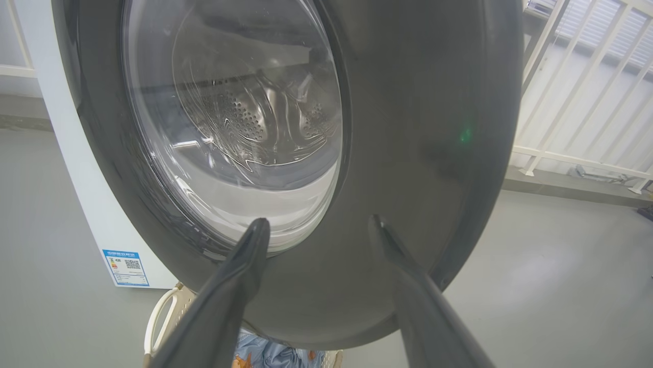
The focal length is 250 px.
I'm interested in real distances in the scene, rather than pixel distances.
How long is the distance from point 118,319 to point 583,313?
3.903ft

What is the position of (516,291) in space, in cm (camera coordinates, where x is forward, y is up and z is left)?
(73.7, -33.7, -56.4)

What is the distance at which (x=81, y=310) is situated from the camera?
48.0 centimetres

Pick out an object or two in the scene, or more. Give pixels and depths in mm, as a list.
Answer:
- white railing (577, 102): 1190 mm
- washing machine (76, 179): 389 mm
- clothes (266, 355): 419 mm
- basket (179, 297): 429 mm
- door (407, 127): 145 mm

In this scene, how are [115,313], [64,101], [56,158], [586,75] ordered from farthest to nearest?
[586,75] > [56,158] > [115,313] > [64,101]

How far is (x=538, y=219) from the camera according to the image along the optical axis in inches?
44.78

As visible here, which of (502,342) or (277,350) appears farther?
(502,342)

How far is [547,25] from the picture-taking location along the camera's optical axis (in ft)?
3.35

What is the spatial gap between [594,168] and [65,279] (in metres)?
2.30

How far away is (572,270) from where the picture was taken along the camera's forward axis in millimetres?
864

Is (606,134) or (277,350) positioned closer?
(277,350)

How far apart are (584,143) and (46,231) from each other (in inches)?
88.62

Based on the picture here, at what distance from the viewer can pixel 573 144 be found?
1.31 metres

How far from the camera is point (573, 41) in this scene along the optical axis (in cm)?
104.7

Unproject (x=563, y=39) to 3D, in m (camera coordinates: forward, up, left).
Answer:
(1.045, 0.606, -1.032)

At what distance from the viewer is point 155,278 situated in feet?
1.68

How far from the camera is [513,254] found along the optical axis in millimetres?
885

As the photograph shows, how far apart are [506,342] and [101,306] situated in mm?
906
